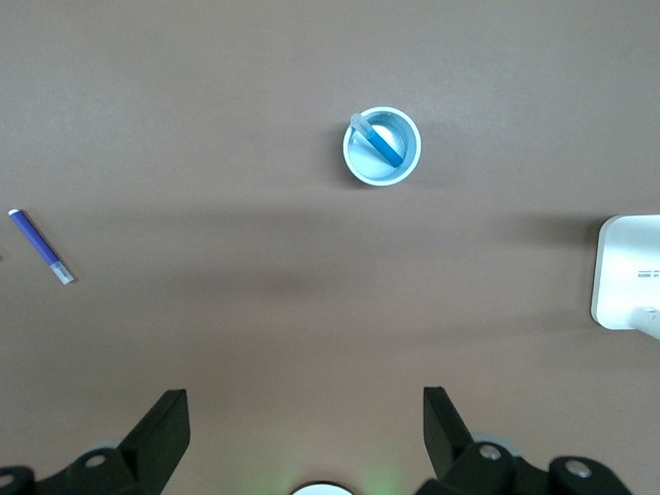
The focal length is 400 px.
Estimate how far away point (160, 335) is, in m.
0.64
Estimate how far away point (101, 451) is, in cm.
10.5
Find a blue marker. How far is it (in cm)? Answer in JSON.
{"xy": [22, 221], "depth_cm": 59.0}
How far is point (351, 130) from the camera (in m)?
0.47
